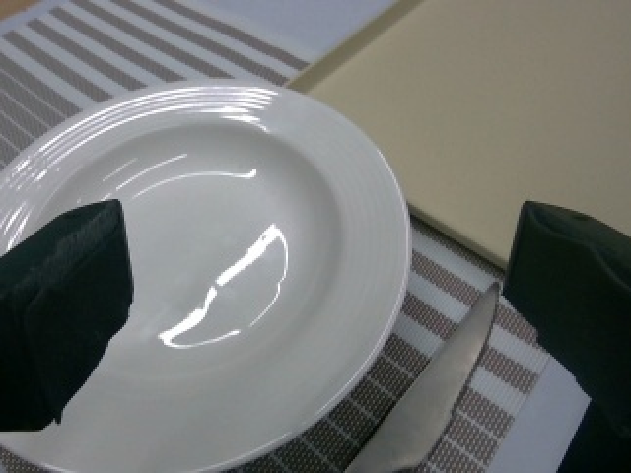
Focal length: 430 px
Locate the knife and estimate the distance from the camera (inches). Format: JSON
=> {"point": [438, 395], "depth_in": 7.3}
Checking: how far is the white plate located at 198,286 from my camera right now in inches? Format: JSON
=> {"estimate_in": 8.2}
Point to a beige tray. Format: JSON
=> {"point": [564, 109]}
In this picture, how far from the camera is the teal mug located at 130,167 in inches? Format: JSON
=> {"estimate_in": null}
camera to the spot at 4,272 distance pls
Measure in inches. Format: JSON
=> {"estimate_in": 2.4}
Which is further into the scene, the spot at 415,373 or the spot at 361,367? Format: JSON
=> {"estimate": "spot at 415,373"}
